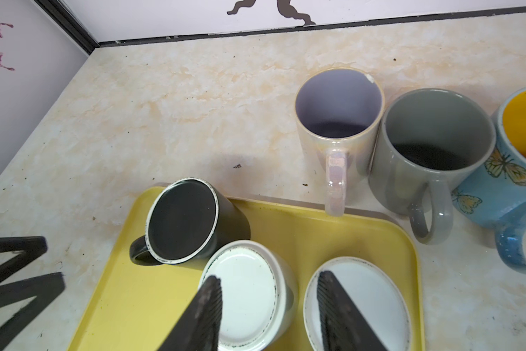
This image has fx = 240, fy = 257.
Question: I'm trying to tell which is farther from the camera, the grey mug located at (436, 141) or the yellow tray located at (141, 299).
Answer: The yellow tray.

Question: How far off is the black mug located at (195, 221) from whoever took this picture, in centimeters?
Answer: Maybe 22.7 centimeters.

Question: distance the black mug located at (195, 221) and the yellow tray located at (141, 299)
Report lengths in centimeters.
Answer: 16.3 centimeters or so.

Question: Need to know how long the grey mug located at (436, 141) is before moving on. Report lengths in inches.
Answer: Around 5.0 inches long.

